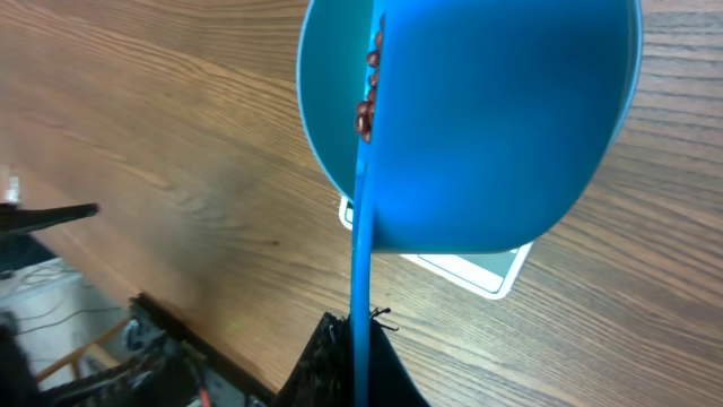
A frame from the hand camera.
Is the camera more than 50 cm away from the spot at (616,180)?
No
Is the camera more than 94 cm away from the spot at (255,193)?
No
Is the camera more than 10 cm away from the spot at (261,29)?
Yes
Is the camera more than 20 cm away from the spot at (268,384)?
Yes
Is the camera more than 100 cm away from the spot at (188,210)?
No
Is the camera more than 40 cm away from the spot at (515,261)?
No
